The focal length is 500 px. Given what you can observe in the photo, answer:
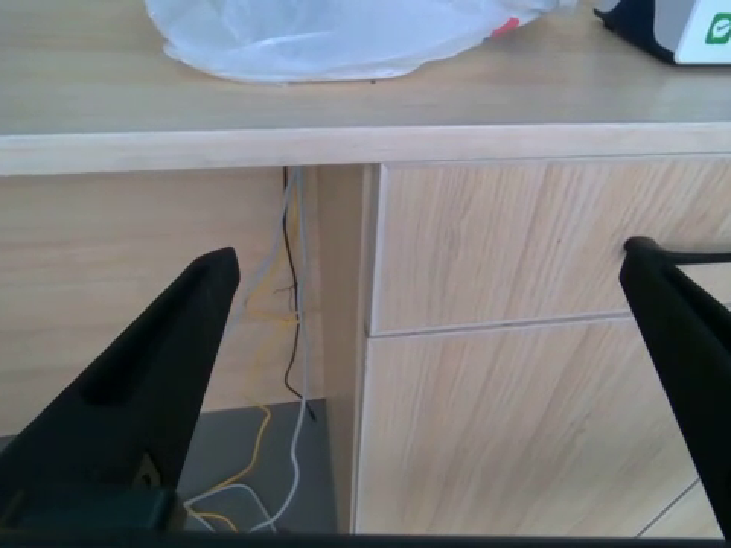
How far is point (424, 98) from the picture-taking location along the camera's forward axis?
0.27 m

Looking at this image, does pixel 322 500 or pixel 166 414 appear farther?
pixel 322 500

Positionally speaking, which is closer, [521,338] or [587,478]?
[521,338]

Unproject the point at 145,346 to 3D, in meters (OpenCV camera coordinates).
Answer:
(-0.040, 0.013, 0.092)

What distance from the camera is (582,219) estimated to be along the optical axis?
0.994 feet

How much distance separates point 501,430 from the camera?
471 mm

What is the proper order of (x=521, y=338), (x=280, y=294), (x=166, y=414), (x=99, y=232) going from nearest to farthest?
(x=166, y=414) < (x=521, y=338) < (x=99, y=232) < (x=280, y=294)

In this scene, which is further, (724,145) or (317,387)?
(317,387)

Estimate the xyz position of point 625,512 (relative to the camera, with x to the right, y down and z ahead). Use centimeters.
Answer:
(37.3, 34.2, 67.6)

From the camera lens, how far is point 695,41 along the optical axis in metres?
0.30

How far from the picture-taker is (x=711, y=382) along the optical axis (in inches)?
3.41

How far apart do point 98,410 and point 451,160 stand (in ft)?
0.73

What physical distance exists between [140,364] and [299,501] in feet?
3.51

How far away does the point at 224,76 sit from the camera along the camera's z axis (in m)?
0.28

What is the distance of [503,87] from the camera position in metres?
0.28

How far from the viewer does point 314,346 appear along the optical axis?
1.04 metres

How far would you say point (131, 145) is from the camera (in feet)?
0.80

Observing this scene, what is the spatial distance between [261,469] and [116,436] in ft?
3.62

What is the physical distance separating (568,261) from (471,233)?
0.08m

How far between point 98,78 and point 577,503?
68.8 centimetres

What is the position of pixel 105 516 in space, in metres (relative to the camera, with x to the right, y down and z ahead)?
(-0.032, 0.030, 0.063)

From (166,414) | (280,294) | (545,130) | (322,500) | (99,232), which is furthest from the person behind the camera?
(322,500)

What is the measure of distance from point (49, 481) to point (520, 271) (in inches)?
11.86
